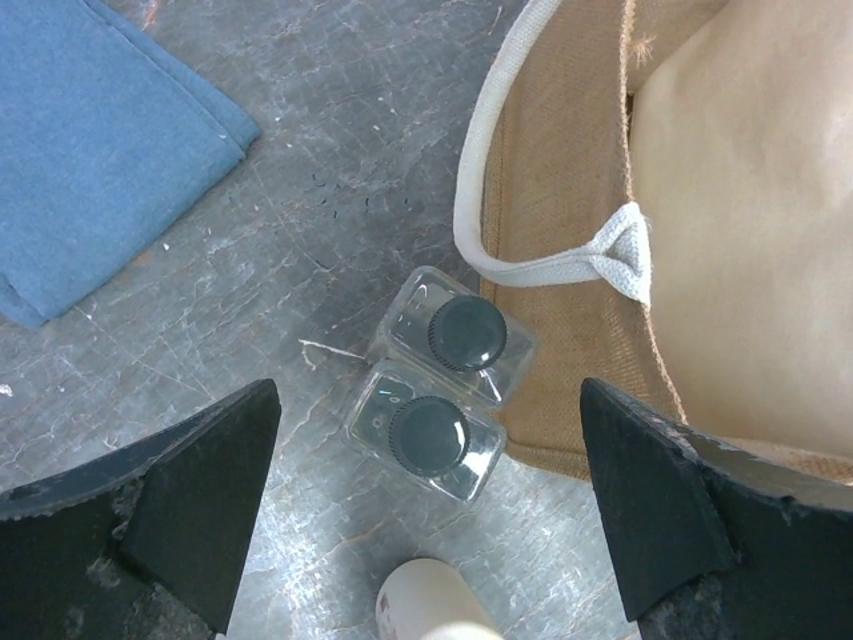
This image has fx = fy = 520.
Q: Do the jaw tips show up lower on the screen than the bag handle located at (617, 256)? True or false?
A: True.
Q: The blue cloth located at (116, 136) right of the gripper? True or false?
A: False
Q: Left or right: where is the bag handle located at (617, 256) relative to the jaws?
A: My answer: right.
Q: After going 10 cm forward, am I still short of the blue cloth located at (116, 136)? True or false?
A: True
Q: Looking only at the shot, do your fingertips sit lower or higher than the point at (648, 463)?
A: The fingertips are higher in the shot.
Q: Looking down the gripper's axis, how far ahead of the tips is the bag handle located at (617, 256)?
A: Looks like 6 cm.
